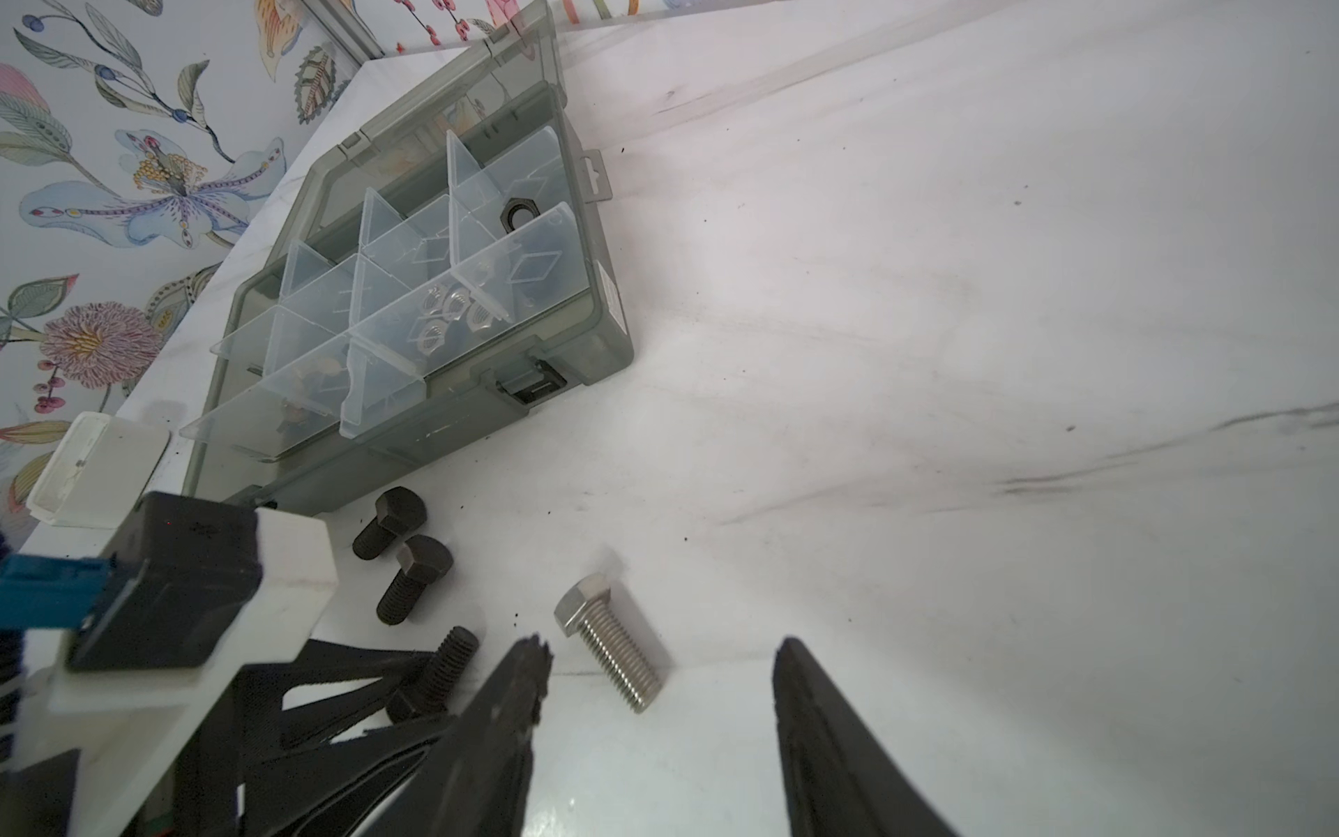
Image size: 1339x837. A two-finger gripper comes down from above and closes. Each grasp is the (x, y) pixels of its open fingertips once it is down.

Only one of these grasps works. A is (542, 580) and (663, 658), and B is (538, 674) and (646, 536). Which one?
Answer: B

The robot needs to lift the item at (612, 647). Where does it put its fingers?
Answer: [[574, 689], [660, 595]]

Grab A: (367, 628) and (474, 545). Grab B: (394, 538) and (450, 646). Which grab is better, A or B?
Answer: A

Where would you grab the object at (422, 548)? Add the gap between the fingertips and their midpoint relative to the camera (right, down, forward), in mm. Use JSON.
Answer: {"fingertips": [[386, 567], [471, 587]], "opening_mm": 63, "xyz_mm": [-118, 90, 247]}

